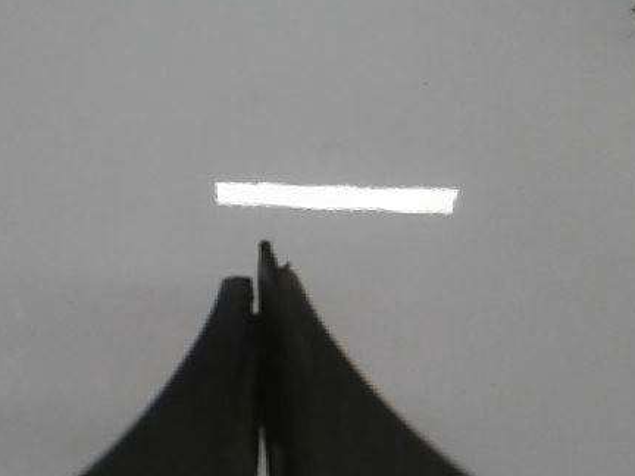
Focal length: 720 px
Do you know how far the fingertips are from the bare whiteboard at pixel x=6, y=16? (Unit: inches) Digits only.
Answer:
10.9
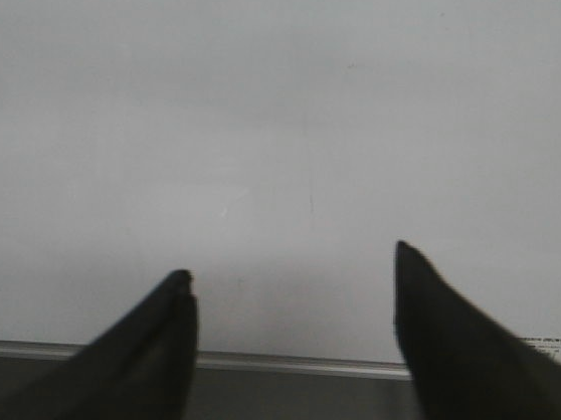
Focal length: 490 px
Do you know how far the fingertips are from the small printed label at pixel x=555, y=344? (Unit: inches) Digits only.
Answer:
13.8
